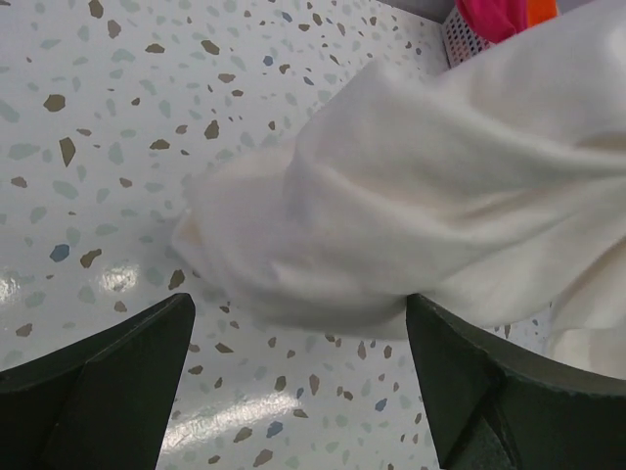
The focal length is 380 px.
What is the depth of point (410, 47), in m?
0.619
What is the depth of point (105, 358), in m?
0.085
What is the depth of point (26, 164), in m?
0.313
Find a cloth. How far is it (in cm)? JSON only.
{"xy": [496, 20], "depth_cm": 53.1}
